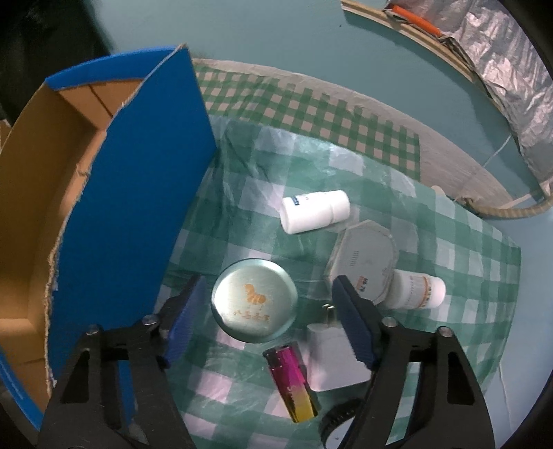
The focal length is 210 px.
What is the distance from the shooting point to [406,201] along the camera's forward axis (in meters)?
0.18

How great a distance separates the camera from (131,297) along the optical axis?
10.9 centimetres

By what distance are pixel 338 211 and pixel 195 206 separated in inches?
4.49

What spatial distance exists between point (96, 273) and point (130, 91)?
13.6 cm

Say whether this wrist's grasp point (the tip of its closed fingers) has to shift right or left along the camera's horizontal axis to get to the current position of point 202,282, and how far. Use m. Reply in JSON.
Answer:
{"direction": "left", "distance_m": 0.036}

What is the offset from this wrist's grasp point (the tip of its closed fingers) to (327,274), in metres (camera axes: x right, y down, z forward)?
(0.044, 0.001, 0.022)

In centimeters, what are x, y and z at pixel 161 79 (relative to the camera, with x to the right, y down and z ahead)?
(-5.0, -6.7, 7.4)

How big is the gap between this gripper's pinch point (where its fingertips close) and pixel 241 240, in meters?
0.05

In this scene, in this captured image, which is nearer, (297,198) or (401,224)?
(297,198)

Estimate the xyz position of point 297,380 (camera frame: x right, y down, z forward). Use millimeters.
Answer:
(23, 120, 129)

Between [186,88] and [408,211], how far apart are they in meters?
0.21

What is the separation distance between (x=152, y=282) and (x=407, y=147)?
30.08 inches

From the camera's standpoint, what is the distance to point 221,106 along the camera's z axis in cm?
60.7

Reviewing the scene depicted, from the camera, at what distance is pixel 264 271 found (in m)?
0.10

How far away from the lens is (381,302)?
0.15 metres

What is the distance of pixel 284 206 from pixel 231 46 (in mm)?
720

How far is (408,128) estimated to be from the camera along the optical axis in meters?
0.58

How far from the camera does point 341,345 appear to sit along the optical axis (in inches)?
4.85

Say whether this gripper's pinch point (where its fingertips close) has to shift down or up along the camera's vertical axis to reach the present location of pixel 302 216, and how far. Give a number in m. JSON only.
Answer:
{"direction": "up", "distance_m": 0.042}

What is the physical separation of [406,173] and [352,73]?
35.8 centimetres

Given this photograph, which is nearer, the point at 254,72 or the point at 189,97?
the point at 189,97

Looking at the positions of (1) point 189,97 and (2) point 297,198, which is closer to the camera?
(1) point 189,97

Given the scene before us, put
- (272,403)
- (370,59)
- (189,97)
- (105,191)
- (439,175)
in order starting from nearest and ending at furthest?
(105,191)
(189,97)
(272,403)
(370,59)
(439,175)

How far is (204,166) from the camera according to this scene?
170 millimetres

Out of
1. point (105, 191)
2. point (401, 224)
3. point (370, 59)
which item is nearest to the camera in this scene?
point (105, 191)

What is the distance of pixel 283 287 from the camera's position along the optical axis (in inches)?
3.87

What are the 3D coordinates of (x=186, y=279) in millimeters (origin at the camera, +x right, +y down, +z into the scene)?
(-65, 45, 157)
